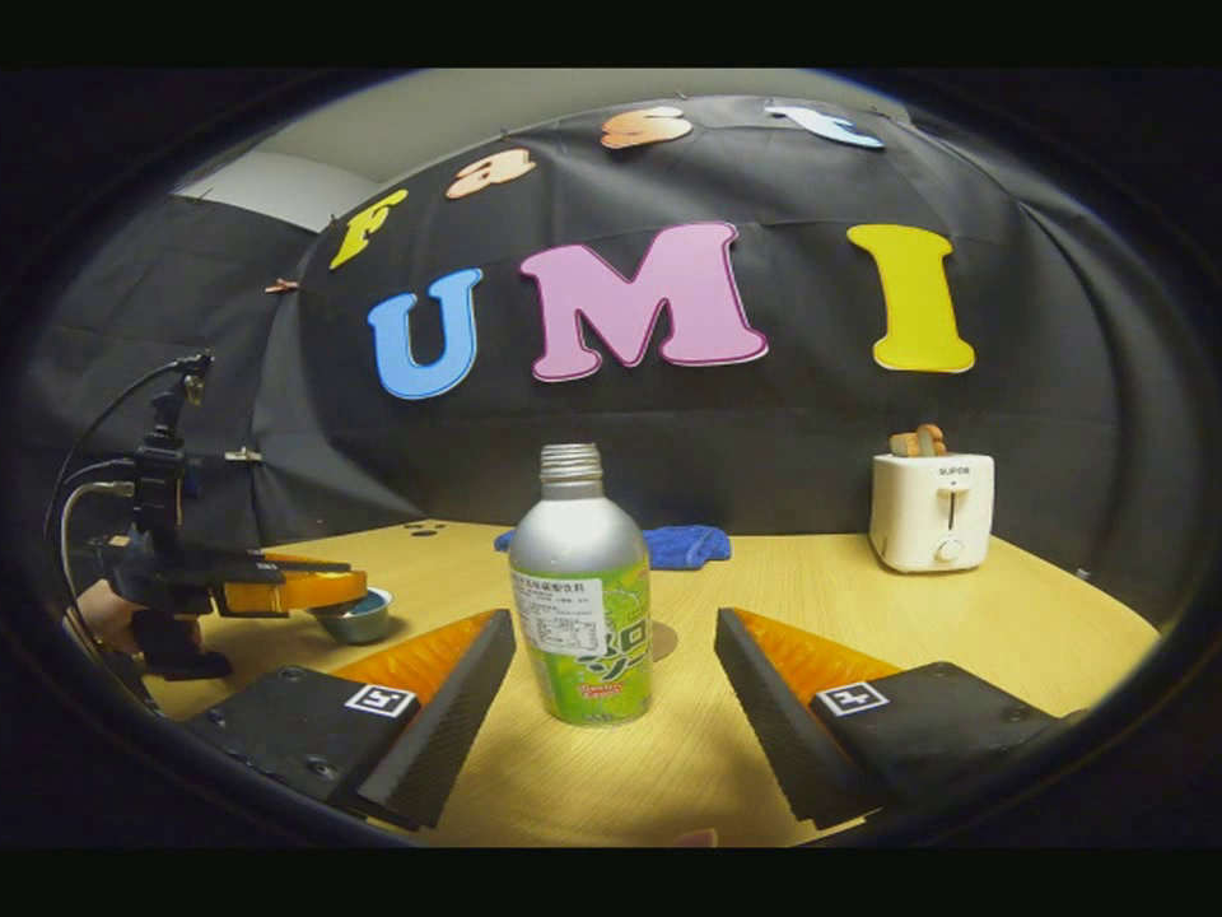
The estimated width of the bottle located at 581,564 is 6 cm.
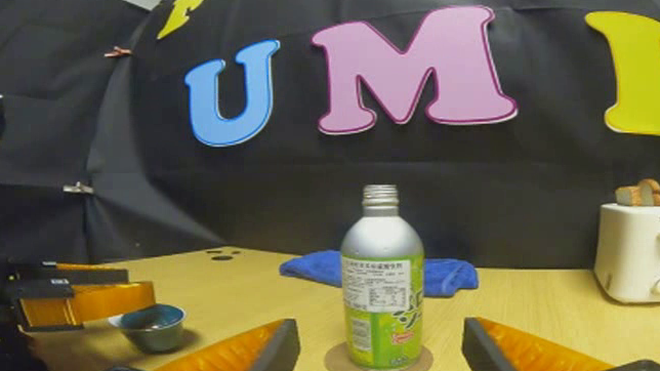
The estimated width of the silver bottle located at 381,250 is 6 cm.
